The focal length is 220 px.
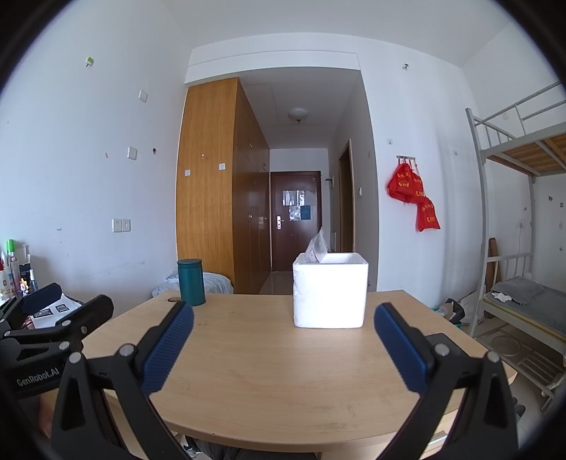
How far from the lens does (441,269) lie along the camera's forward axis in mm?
1675

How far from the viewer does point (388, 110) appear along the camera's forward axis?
1.589 meters

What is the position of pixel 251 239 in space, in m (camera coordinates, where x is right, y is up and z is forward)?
(-0.394, 0.014, 2.676)

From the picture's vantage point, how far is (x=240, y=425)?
7.93 inches

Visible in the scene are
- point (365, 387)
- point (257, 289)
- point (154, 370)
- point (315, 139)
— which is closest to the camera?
point (154, 370)

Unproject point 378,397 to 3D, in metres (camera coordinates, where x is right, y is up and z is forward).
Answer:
(0.142, -0.234, 0.238)

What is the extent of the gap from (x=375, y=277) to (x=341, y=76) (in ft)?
6.744

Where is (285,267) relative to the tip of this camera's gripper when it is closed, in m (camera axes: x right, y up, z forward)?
(0.035, -0.500, 4.261)

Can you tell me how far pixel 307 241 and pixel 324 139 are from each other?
203.1 centimetres

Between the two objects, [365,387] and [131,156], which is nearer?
[365,387]

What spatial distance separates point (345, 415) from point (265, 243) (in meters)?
3.580

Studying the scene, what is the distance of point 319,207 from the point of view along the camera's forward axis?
4274 mm

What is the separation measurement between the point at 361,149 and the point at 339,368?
7.160ft

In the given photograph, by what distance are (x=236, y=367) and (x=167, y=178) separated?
1862 millimetres

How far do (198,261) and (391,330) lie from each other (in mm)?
652

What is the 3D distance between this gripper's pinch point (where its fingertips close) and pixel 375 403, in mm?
257

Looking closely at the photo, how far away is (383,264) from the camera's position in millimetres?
1714

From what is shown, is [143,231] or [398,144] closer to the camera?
[143,231]

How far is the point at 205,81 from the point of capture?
1750mm

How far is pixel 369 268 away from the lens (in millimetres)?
1935

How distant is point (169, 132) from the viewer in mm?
1644

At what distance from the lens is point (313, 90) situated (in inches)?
81.21

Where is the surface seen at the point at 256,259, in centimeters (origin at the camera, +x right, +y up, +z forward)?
(-36.7, -25.0, 294.5)

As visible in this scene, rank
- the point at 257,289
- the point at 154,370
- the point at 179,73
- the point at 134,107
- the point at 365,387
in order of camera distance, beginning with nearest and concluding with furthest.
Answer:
the point at 154,370 → the point at 365,387 → the point at 134,107 → the point at 179,73 → the point at 257,289

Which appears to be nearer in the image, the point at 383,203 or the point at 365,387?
the point at 365,387

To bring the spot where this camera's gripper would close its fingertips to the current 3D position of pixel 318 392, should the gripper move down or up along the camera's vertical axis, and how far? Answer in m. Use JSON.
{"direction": "down", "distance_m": 0.195}

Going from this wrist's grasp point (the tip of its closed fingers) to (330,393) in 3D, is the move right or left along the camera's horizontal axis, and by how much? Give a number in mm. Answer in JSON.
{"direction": "right", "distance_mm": 70}
